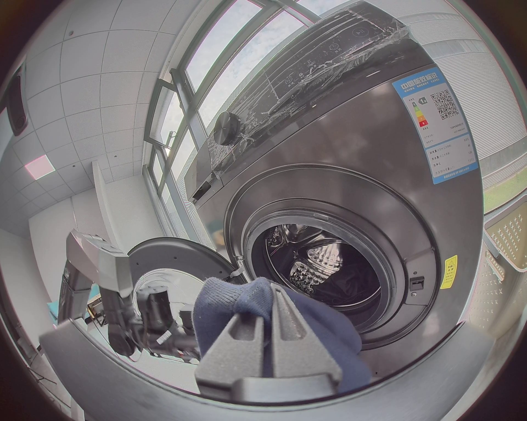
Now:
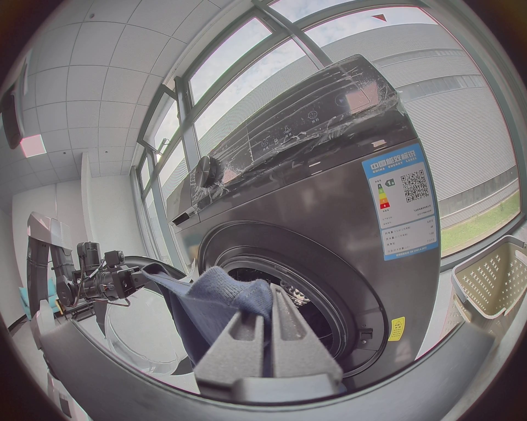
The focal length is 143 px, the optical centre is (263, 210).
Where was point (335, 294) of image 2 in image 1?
[383, 238]
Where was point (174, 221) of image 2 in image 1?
[195, 196]
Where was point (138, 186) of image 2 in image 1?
[152, 184]
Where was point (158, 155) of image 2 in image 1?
[167, 149]
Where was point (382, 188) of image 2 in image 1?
[417, 106]
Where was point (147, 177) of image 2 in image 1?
[159, 172]
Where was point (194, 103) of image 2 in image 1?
[195, 90]
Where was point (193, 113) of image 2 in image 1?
[195, 100]
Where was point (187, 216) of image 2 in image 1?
[208, 184]
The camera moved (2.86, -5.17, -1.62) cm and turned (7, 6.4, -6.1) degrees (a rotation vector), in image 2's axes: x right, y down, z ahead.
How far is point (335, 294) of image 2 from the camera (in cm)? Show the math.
Same point in image 1: (383, 238)
Lens distortion: too large to triangulate
Depth by eye ≈ 17.2 cm
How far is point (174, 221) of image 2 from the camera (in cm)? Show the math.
Same point in image 1: (195, 196)
Lens distortion: too large to triangulate
Depth by eye ≈ 38.5 cm
